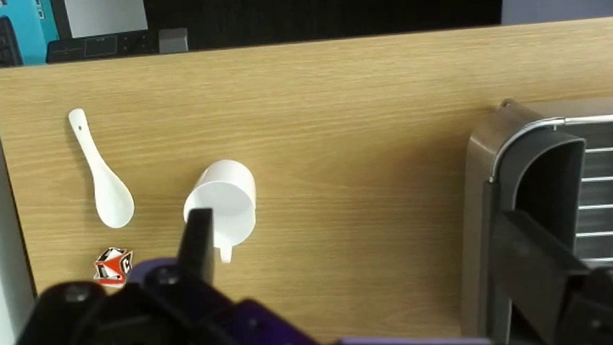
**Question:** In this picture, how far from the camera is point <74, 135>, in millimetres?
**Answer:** That's 550 mm.

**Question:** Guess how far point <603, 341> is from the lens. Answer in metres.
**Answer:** About 0.093 m.

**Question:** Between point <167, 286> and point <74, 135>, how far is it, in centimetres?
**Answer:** About 50.0 cm, straight-line.

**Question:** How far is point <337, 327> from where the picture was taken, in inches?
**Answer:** Around 25.7 in.

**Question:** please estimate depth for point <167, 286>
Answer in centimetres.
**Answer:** Roughly 11.0 cm.

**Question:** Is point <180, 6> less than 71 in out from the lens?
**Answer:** Yes

